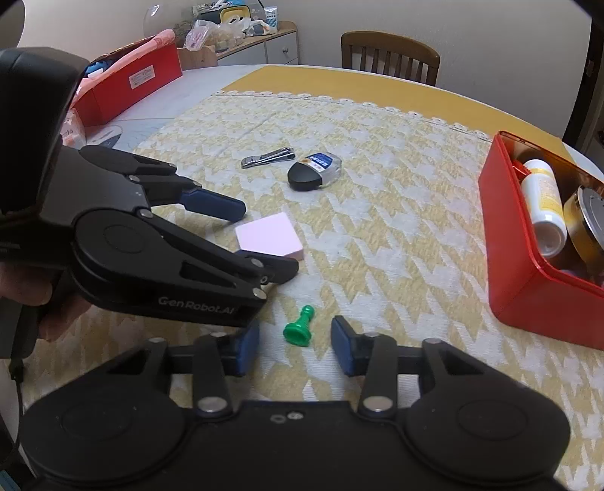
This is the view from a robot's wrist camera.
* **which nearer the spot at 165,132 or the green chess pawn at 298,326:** green chess pawn at 298,326
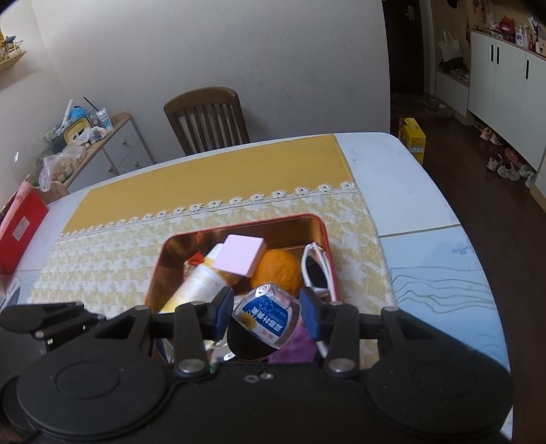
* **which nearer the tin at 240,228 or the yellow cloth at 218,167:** tin
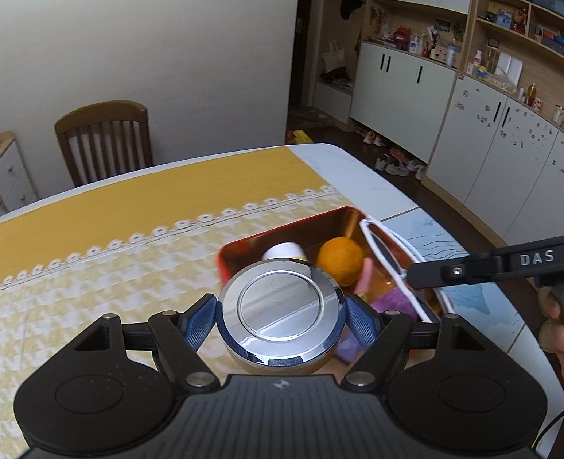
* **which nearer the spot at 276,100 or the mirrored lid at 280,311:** mirrored lid at 280,311
